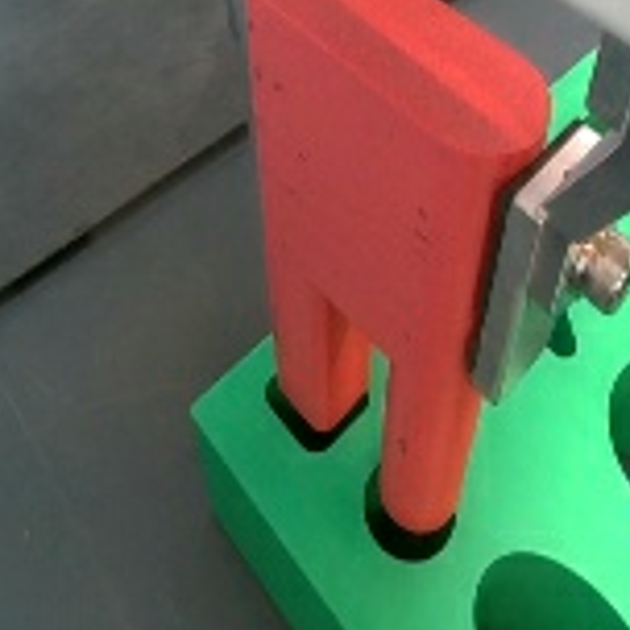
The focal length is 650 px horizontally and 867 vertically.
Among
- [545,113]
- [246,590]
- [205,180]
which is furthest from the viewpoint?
[205,180]

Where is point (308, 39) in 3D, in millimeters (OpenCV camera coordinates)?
(-1, -39, 126)

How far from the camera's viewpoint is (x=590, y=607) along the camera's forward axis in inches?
6.87

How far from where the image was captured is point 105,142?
0.306 meters

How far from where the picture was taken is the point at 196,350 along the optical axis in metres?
0.275

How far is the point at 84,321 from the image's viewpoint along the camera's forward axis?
11.14 inches

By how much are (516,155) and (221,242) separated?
0.213 meters

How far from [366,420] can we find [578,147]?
0.352 feet

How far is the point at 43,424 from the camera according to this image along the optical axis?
0.843 ft

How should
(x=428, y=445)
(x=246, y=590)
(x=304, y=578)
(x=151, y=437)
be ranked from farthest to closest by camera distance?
(x=151, y=437) > (x=246, y=590) > (x=304, y=578) > (x=428, y=445)

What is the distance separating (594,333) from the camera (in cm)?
21.3

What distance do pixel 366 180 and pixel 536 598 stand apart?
0.384ft

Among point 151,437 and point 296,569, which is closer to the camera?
point 296,569

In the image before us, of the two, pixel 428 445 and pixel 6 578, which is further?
pixel 6 578

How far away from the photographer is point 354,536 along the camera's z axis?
0.586ft

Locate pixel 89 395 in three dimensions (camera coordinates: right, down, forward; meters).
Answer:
(-0.090, 0.025, 0.264)

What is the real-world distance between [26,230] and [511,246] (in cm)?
24.1

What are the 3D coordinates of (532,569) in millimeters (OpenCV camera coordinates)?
(63, 55, 180)

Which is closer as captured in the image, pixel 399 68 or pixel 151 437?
pixel 399 68

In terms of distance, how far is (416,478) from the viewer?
16.3 cm

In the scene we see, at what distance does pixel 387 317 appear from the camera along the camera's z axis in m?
0.142

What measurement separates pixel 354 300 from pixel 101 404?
14.9cm
